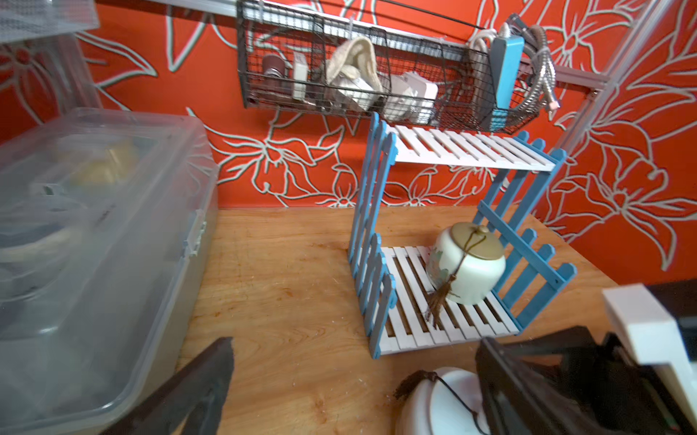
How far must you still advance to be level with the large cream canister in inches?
~11 in
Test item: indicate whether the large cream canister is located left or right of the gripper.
right
